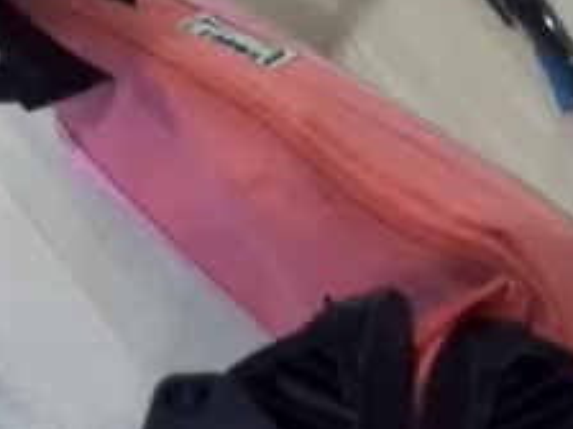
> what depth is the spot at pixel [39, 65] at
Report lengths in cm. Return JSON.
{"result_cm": 26.8}
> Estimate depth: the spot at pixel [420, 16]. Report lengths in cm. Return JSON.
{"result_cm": 31.7}
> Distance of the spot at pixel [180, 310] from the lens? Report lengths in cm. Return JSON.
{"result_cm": 34.1}
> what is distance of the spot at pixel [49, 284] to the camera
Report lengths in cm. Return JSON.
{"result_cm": 35.7}
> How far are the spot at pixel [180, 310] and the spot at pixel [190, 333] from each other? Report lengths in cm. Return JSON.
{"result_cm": 0.9}
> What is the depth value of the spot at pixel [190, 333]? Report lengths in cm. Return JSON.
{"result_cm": 33.9}
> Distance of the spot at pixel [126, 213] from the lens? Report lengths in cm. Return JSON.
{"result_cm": 34.7}
